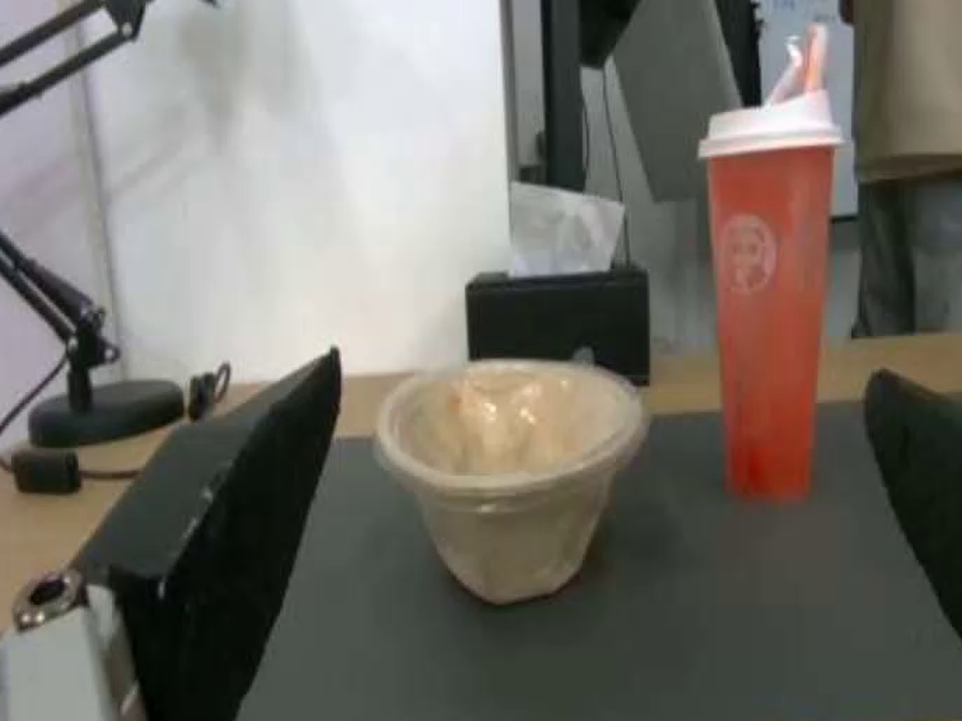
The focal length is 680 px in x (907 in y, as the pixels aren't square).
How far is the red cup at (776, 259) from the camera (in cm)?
41.8
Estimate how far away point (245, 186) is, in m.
0.879
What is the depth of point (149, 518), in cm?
8.3
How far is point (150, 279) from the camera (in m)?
0.895
